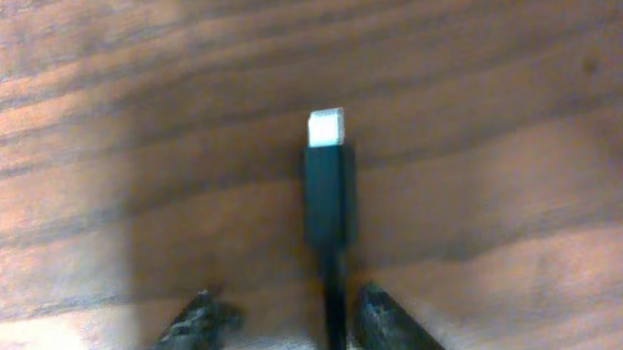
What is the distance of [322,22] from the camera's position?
0.308 feet

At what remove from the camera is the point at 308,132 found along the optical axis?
0.095m

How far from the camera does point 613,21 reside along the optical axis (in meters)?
0.101

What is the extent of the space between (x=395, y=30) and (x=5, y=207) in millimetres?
101

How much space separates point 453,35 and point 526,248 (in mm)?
55

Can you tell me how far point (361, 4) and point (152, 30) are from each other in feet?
0.160

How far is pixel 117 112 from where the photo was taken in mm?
91

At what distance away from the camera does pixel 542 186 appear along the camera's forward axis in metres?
0.102

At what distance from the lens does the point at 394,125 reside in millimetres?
97

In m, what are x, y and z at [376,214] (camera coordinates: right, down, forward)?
(0.015, 0.009, 0.099)

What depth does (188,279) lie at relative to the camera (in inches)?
3.75

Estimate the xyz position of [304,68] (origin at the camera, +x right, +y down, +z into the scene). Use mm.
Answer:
(-2, -25, 94)

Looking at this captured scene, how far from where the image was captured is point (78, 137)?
0.090 m

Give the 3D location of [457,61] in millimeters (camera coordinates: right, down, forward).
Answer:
(34, -27, 98)

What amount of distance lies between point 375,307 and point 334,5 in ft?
0.222

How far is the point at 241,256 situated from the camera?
96 mm

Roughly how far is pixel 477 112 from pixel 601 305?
0.192 ft

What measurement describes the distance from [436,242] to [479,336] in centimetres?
2.7
